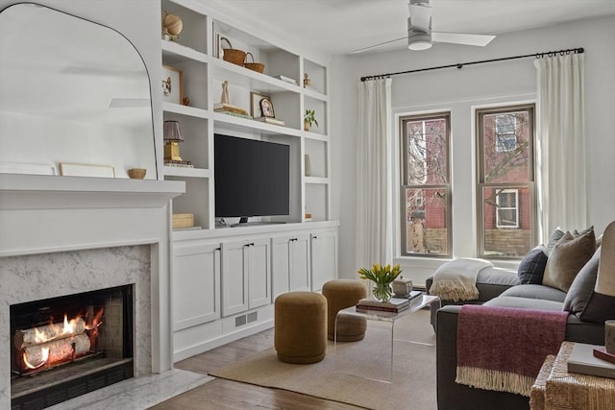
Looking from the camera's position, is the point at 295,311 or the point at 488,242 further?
the point at 488,242

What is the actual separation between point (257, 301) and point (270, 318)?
34cm

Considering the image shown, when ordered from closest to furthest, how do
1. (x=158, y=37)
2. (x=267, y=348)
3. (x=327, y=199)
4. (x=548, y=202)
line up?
(x=158, y=37)
(x=267, y=348)
(x=548, y=202)
(x=327, y=199)

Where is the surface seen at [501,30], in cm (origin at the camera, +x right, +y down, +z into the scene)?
(197, -178, 536)

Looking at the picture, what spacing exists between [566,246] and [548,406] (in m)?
2.09

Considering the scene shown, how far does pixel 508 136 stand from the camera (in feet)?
18.3

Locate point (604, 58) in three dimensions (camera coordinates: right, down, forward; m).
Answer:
(2.79, -1.38, 4.95)

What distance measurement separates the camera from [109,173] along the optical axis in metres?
3.21

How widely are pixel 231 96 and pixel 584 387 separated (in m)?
4.07

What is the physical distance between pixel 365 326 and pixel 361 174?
2146mm

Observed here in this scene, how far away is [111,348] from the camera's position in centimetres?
350

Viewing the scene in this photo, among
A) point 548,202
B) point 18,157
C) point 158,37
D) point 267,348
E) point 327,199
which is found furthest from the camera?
point 327,199

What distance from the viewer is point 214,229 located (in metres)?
4.30

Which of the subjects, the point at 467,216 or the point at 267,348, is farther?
the point at 467,216

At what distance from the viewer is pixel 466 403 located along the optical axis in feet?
8.77

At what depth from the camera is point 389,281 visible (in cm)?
370

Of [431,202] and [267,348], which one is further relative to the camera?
[431,202]

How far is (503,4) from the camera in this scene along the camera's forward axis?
464 cm

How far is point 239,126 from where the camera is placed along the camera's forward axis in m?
4.88

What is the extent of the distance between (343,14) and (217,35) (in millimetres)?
1169

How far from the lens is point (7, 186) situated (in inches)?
101

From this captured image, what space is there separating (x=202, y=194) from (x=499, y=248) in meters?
3.21

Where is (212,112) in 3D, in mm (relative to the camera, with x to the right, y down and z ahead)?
(-786, -766, 4387)
